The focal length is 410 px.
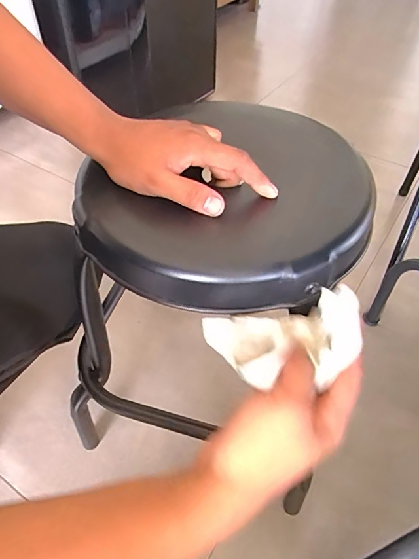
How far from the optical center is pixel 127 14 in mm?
1468

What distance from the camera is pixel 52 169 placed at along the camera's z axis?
1.18 metres

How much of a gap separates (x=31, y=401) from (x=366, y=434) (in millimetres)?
575

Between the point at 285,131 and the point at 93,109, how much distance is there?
22.1 centimetres

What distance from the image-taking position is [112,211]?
1.201 feet

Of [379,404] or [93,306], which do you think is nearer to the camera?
[93,306]

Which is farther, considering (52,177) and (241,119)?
(52,177)

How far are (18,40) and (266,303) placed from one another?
0.30m

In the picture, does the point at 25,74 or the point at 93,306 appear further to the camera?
the point at 93,306

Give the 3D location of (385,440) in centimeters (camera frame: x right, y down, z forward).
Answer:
(29.1, 26.6, 67.9)

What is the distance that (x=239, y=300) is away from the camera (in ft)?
1.08

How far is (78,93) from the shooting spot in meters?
0.36

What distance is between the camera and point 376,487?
0.62 metres

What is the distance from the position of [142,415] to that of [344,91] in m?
1.49

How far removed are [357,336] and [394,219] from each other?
0.89m

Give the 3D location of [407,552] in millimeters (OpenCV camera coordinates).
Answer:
(193, 266, 402)

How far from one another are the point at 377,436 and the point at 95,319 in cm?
51.4

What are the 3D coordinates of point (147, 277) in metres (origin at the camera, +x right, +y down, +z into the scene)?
(-0.050, -0.001, 0.336)

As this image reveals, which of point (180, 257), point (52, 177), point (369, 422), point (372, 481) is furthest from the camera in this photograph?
point (52, 177)

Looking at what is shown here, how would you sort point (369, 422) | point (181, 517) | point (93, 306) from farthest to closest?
point (369, 422) → point (93, 306) → point (181, 517)

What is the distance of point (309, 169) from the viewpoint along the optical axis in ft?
1.41

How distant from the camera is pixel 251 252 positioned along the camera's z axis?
0.34 meters

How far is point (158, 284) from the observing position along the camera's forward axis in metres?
0.34
